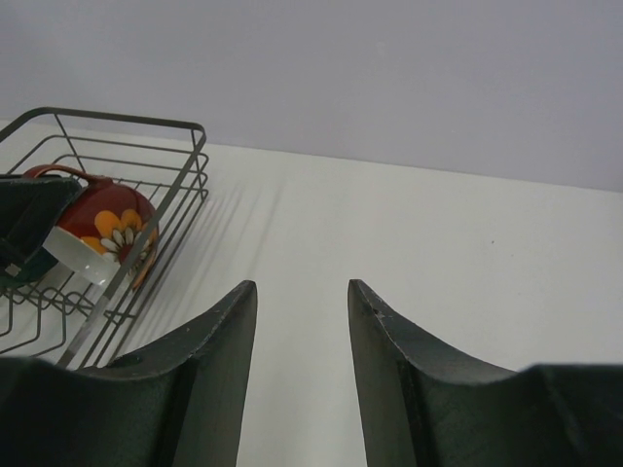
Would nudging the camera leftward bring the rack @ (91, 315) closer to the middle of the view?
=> Yes
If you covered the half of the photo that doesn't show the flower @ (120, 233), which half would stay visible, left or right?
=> Left
